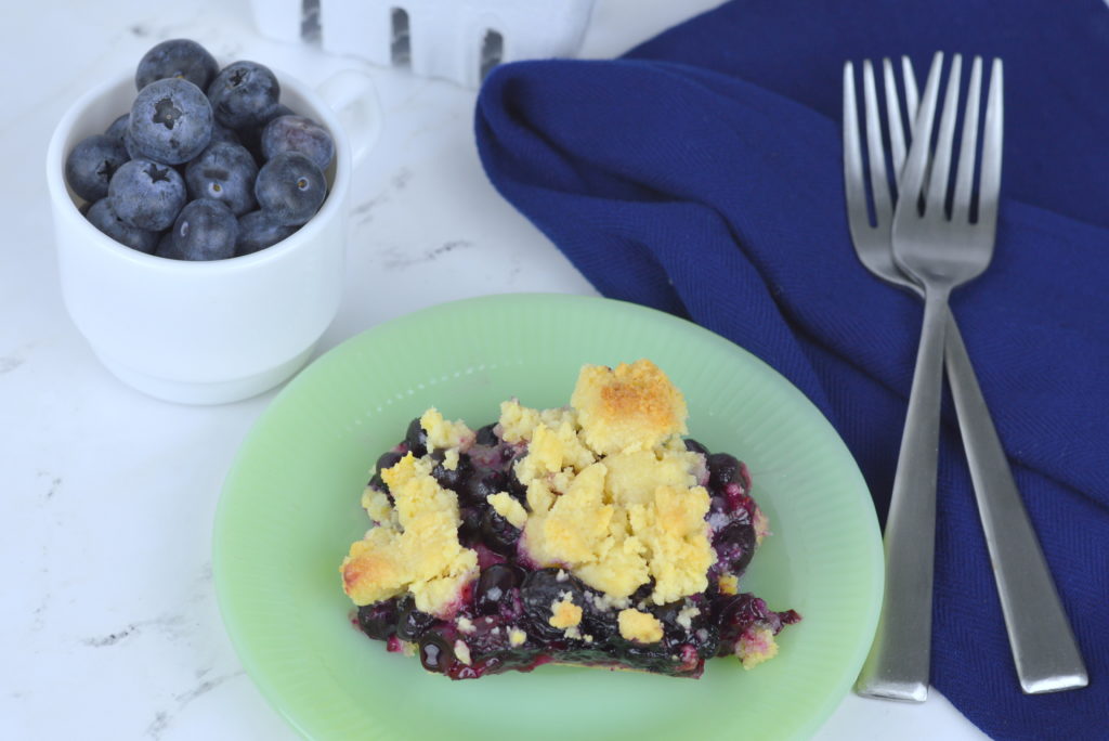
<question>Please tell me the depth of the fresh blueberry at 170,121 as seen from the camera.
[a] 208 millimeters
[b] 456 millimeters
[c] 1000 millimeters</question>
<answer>[b] 456 millimeters</answer>
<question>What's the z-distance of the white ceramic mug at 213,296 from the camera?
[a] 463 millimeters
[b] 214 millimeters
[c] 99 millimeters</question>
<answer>[a] 463 millimeters</answer>
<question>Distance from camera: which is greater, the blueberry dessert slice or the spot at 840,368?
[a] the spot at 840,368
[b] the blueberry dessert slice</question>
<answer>[a] the spot at 840,368</answer>
